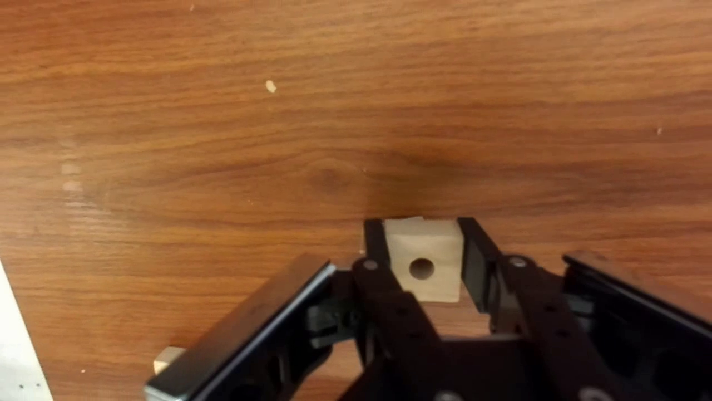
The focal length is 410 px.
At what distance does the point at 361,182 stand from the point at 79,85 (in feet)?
0.486

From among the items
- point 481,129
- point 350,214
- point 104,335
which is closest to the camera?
point 481,129

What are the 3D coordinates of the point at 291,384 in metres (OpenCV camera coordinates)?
(-0.017, 0.046, 0.103)

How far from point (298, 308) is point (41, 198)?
20.7cm

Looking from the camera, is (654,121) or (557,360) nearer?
(557,360)

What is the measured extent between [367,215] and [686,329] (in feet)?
0.420

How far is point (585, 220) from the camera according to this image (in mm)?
182

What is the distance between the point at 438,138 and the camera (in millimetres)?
181

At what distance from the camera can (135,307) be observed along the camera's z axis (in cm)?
24.4

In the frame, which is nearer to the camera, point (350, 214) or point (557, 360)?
point (557, 360)

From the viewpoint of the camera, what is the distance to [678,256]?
180 millimetres

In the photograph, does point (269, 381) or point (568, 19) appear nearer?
point (269, 381)

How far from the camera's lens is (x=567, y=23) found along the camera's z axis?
159mm

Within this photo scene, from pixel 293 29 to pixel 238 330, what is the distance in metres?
0.132

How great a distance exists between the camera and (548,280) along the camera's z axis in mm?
125

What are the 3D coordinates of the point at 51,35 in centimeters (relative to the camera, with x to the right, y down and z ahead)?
(-14.7, -8.0, 19.6)

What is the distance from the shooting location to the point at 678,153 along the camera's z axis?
167 mm

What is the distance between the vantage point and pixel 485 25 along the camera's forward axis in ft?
0.537

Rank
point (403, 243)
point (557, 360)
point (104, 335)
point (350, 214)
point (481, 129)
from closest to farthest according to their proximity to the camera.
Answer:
point (557, 360)
point (403, 243)
point (481, 129)
point (350, 214)
point (104, 335)

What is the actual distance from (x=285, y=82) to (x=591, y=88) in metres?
0.129

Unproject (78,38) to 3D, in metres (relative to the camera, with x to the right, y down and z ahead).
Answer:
(-0.132, -0.078, 0.195)

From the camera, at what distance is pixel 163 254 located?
227mm

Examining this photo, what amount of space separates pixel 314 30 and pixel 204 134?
2.88 inches
